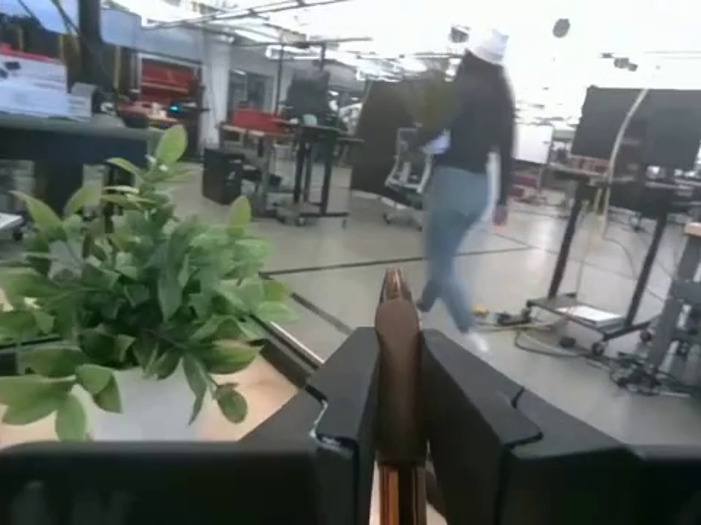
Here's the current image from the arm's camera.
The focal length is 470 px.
the surface at (x=292, y=254) farther than the brown pen seen at (x=395, y=315) by:
12 feet.
distance camera to the surface at (x=300, y=169):
15 feet.
camera depth of the surface at (x=700, y=409):
7 feet.
the surface at (x=603, y=406) distance from viewpoint:
7 feet.
